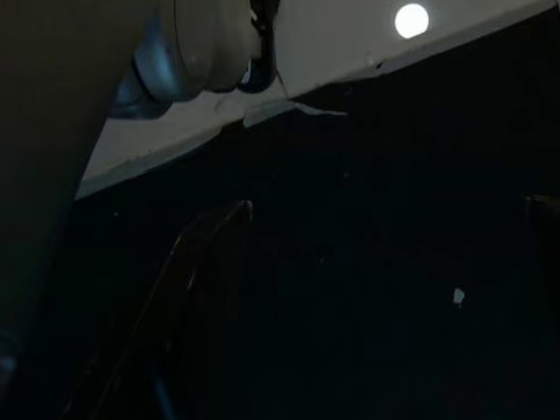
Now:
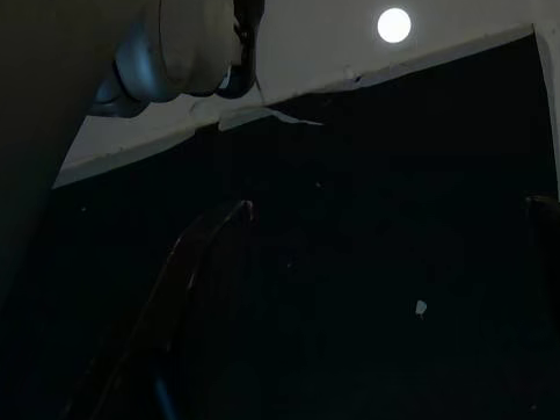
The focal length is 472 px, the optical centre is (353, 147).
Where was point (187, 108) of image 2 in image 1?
[212, 106]
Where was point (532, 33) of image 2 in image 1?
[556, 4]
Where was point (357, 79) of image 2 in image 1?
[378, 66]
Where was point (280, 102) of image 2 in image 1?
[302, 94]
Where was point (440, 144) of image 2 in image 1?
[467, 126]
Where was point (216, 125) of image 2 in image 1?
[241, 122]
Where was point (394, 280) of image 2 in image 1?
[430, 268]
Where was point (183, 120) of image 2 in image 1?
[208, 119]
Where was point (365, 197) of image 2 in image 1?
[394, 185]
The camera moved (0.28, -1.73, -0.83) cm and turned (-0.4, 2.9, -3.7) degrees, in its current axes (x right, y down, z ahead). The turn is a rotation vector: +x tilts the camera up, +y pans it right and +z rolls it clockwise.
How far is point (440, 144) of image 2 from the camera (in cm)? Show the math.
In image 1: (467, 126)
Lens distortion: small
With the camera's turn undone = (467, 126) rotated by (0.4, -2.9, 3.7) degrees = (443, 130)
Shift in y = 130 - 144 = -14 px
Pixels from centre = 130 - 147 = -17 px
Depth = (focal length · move down - pixels from centre · move ahead) / shift = (472 · (-1.73) - (-17) · (-0.83)) / (-14) = (-816.56 - 14.11) / (-14) = -830.67 / (-14) = 59.3 cm
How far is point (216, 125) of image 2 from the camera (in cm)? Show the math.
In image 1: (241, 122)
Lens distortion: small
With the camera's turn undone = (241, 122) rotated by (0.4, -2.9, 3.7) degrees = (217, 110)
Shift in y = 110 - 125 = -15 px
Pixels from centre = 110 - 147 = -37 px
Depth = (focal length · move down - pixels from centre · move ahead) / shift = (472 · (-1.73) - (-37) · (-0.83)) / (-15) = (-816.56 - 30.71) / (-15) = -847.27 / (-15) = 56.5 cm
